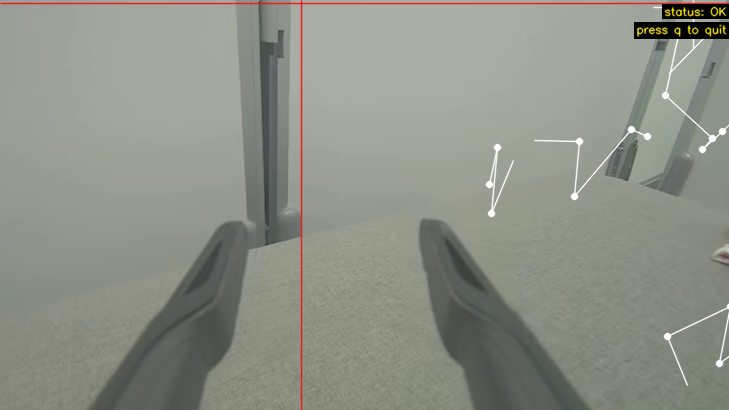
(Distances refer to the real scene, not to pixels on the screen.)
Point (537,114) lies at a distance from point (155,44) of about 74.2 centimeters.
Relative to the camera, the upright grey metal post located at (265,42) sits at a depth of 55.6 centimeters.
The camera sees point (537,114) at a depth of 91.7 centimeters.
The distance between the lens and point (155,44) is 46.8 centimeters.
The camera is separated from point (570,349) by 25.3 centimeters.
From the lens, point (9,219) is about 44.6 centimeters away.
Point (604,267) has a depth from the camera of 34.2 centimeters.
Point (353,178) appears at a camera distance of 72.3 centimeters.
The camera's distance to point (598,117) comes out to 105.1 centimeters.
